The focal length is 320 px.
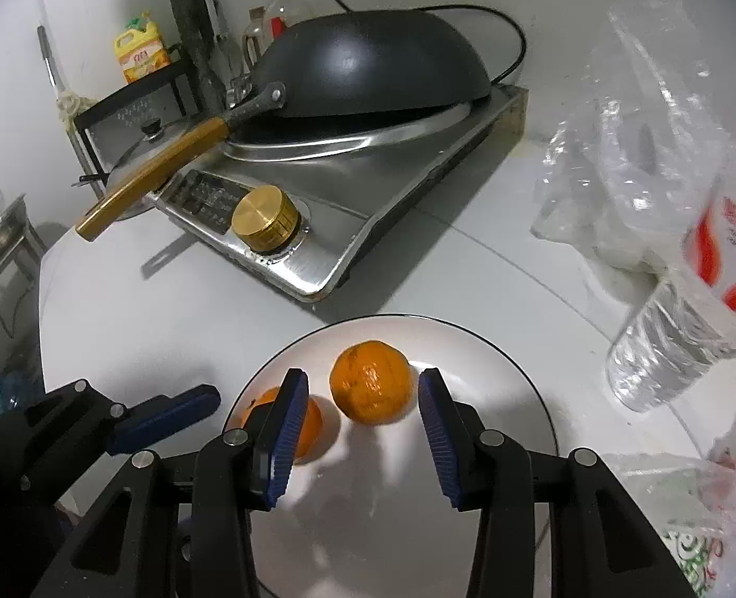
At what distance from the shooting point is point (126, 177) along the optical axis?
230 mm

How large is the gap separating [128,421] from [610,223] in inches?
12.50

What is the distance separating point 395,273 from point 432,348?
0.088 m

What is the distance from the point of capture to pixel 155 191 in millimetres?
287

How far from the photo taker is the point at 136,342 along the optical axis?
245mm

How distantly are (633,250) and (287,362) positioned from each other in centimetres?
26.8

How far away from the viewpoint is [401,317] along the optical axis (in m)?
0.193

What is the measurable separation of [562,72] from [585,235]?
0.893ft

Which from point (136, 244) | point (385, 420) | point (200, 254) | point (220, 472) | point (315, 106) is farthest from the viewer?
point (136, 244)

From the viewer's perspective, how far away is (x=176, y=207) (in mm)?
261

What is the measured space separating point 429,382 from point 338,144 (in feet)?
0.661

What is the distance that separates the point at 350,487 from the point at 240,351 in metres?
0.130

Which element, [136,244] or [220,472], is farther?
[136,244]

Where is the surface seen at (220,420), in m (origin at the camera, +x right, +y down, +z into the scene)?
(-0.100, 0.084, 0.194)

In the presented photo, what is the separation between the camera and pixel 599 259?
0.786 feet

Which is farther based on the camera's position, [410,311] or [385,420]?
[410,311]

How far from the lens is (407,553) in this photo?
12.8 cm

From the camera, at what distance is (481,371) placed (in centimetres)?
17.2

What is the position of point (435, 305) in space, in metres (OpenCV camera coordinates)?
(0.049, 0.005, 0.234)

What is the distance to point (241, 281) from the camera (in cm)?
27.5

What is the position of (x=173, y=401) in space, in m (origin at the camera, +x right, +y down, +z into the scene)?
(-0.084, 0.045, 0.117)

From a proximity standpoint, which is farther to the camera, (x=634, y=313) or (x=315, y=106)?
(x=315, y=106)

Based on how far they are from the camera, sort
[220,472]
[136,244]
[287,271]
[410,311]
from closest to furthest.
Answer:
1. [220,472]
2. [287,271]
3. [410,311]
4. [136,244]
